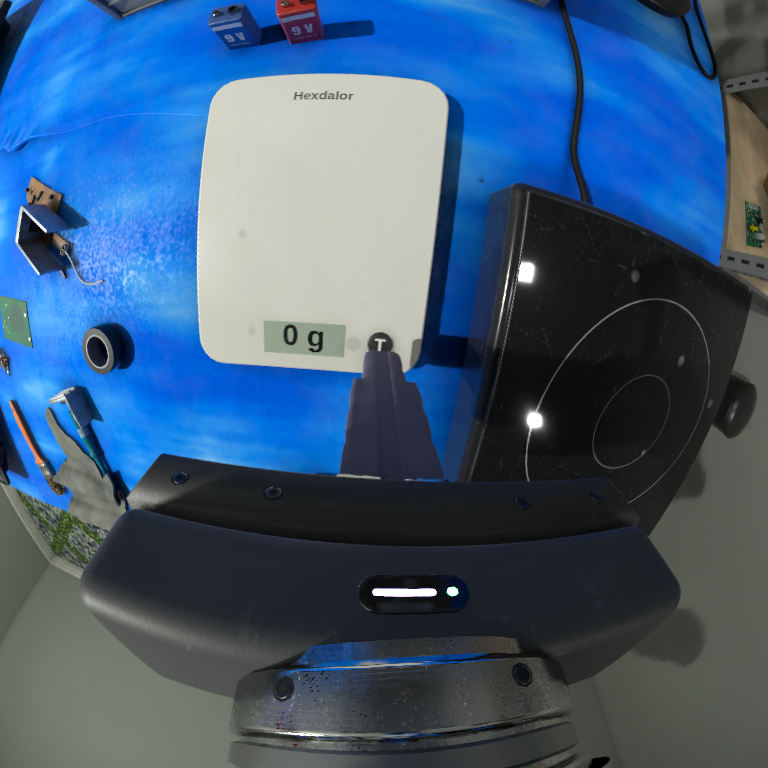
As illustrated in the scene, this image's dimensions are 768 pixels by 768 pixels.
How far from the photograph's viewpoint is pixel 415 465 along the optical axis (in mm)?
101

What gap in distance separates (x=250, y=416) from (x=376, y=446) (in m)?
0.21

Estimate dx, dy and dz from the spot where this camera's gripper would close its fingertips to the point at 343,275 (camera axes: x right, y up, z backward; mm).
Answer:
(-25, 64, -10)

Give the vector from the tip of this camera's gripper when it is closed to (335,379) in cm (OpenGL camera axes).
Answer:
(-3.7, -0.6, -6.0)

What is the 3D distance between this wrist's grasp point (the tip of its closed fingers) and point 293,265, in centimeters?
9.3

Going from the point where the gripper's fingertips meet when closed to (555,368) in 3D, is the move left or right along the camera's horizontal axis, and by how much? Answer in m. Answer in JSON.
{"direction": "right", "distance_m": 0.113}

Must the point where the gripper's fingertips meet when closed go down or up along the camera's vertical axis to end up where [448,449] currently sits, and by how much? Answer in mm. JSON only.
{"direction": "down", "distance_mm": 64}

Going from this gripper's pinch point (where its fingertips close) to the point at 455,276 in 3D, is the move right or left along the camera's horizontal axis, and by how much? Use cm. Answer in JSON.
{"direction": "right", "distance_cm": 5.5}

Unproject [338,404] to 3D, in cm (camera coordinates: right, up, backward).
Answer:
(-3.8, -1.7, -27.7)

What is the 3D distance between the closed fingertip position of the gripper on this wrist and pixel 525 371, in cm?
9.2

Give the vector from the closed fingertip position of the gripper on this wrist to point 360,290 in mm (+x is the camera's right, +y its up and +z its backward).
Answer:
(-14, 54, -14)

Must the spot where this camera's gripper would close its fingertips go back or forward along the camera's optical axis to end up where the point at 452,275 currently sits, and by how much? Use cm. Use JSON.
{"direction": "forward", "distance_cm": 2.9}

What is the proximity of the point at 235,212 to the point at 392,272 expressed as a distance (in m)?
0.12

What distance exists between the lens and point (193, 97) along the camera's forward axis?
6.52 inches

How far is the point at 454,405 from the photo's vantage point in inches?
11.06

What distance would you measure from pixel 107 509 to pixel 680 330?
26.05 inches

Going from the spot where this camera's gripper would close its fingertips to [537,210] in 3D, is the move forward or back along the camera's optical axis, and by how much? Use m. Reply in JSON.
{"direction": "back", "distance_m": 0.049}

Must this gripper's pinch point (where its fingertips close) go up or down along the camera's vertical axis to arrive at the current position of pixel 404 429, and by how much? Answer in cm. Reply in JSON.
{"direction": "down", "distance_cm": 2.6}

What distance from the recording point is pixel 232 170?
183 mm

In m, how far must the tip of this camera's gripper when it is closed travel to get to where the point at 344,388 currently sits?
0.07
